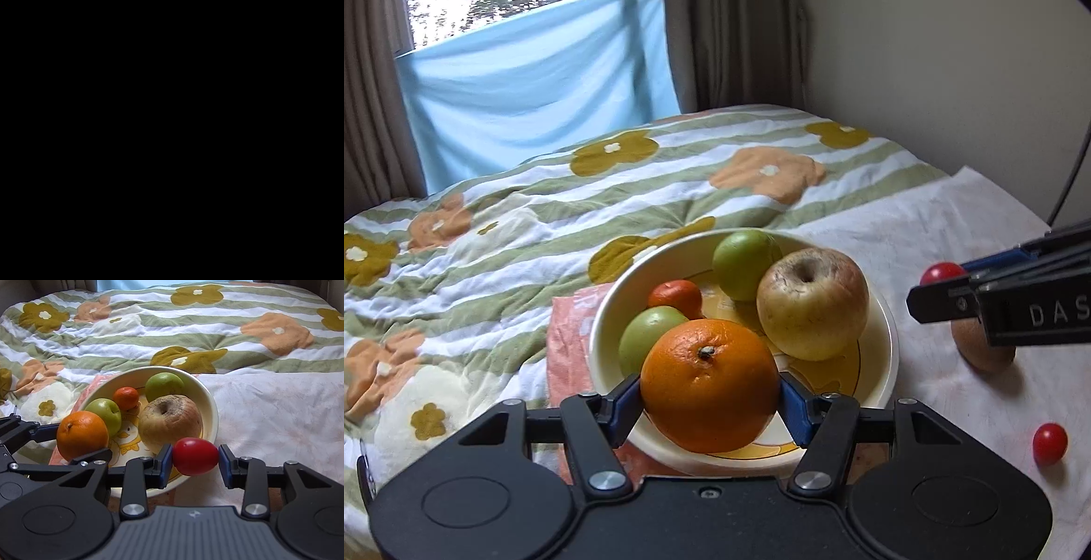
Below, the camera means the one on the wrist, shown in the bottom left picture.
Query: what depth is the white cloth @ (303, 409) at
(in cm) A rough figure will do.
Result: approximately 27 centimeters
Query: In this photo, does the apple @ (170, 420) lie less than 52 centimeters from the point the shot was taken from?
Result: yes
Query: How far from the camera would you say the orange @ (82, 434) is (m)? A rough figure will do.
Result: approximately 0.20 meters
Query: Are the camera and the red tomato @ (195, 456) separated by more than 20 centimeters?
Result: no
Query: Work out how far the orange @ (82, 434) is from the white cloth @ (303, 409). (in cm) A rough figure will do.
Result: approximately 30 centimeters
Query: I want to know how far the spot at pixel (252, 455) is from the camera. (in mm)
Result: approximately 249 millimeters
